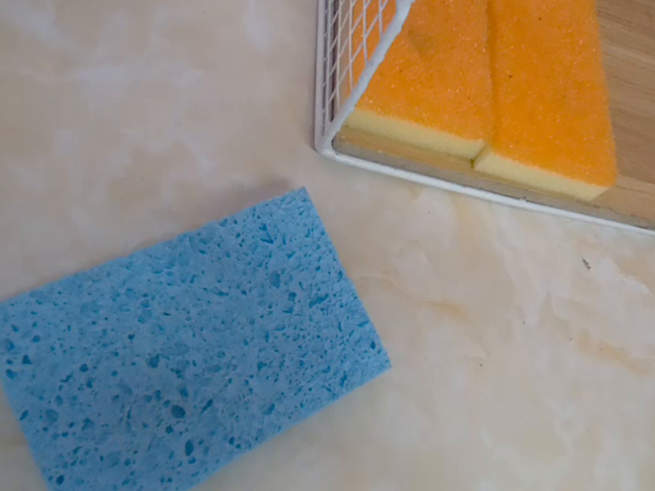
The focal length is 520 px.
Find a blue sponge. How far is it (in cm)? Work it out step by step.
Pixel: (189, 347)
Edges: (25, 434), (352, 287)
Span in the image = √((352 - 25)² + (434 - 287)²) = 359 px
Actual span ≈ 11.7 cm
Distance from the camera = focal length × actual span / span in the image = 520 × 11.7 / 359 = 16.9 cm
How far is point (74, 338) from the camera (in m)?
0.17
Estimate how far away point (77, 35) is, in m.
0.20
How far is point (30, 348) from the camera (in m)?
0.16
